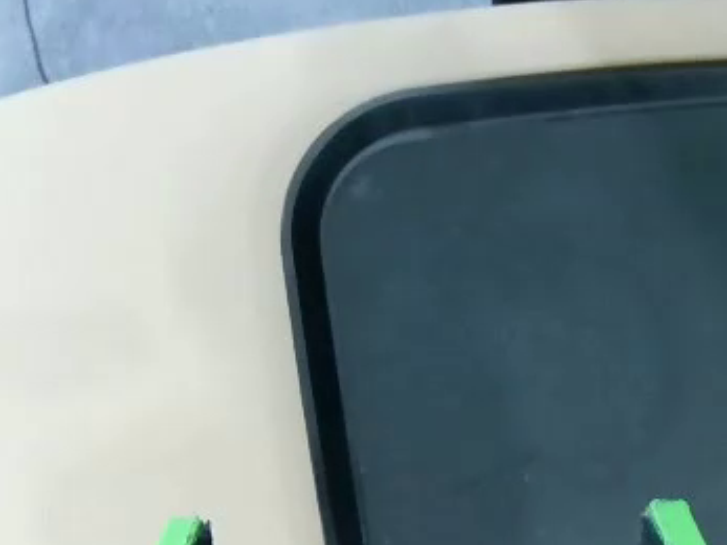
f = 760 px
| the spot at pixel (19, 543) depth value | 294 millimeters |
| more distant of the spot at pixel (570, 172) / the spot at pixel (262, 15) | the spot at pixel (262, 15) |
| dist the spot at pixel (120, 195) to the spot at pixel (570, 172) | 190 millimeters |
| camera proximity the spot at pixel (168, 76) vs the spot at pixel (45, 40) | the spot at pixel (168, 76) |
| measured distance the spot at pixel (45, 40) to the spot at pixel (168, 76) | 1113 millimeters |
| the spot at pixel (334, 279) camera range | 301 millimeters |
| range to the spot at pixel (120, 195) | 314 millimeters |
